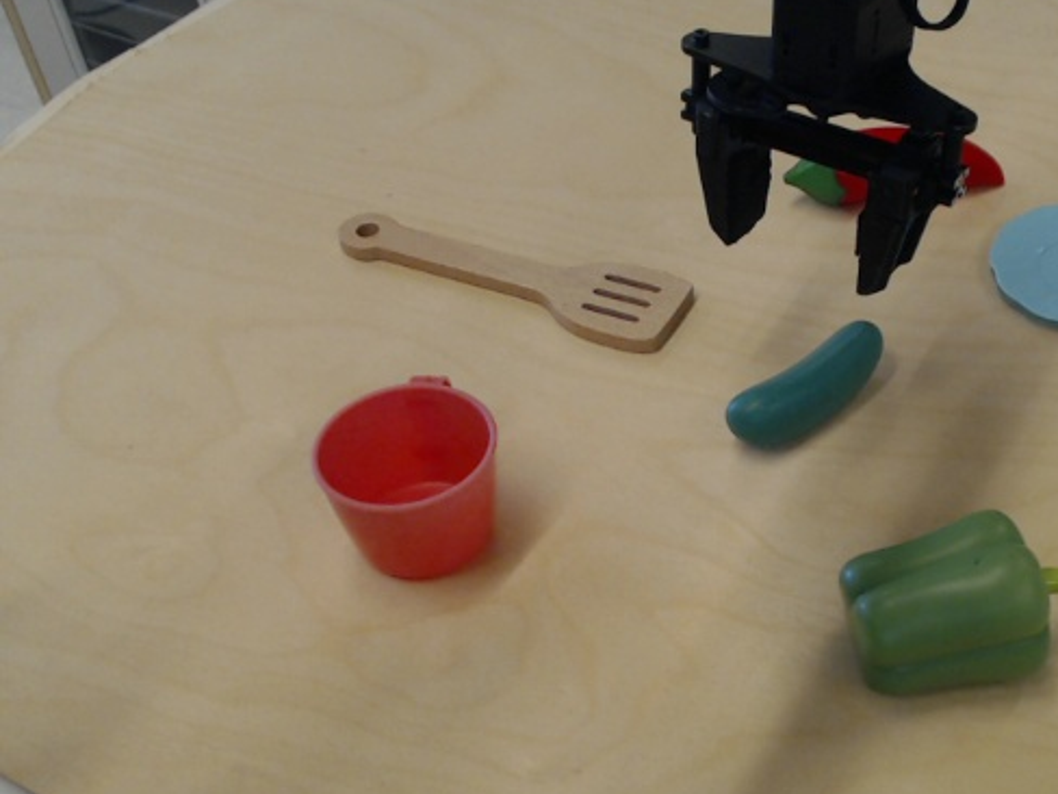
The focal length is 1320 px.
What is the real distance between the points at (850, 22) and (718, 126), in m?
0.06
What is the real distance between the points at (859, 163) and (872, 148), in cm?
0.6
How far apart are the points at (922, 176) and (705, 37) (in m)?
0.09
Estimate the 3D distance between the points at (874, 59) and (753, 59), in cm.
4.0
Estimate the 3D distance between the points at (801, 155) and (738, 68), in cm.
3.5
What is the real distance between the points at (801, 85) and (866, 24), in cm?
2.7
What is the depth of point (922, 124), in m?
0.40
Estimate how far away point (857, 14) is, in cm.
38.4
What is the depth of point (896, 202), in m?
0.41
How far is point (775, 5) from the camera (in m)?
0.40
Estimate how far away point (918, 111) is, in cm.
40.0
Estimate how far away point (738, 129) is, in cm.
43.4
